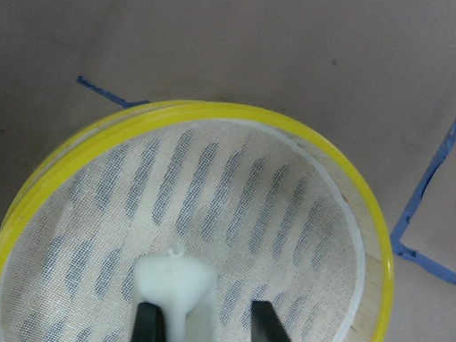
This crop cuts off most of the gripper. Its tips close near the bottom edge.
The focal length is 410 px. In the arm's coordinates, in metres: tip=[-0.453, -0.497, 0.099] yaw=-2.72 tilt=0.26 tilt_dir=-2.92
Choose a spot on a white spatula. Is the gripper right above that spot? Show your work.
White spatula: pixel (174, 287)
Where the gripper would land: (202, 326)
Offset right in the picture: about -0.011 m
Offset up in the picture: about 0.016 m
Picture right, in the arm's axes = (cos(yaw), sin(yaw)) = (cos(-2.72), sin(-2.72)) = (-0.912, -0.409)
Picture up, in the arm's axes = (-sin(yaw), cos(yaw)) = (0.409, -0.912)
Move = offset right * picture right + offset up * picture up = -0.011 * (-0.912, -0.409) + 0.016 * (0.409, -0.912) = (0.017, -0.010) m
New position = tip + move = (-0.453, -0.497) + (0.017, -0.010) = (-0.436, -0.507) m
Distance to move = sqrt(0.017^2 + (-0.010)^2) = 0.01972 m
Lined up (within 0.02 m)? 0.01972 < 0.02, so yes
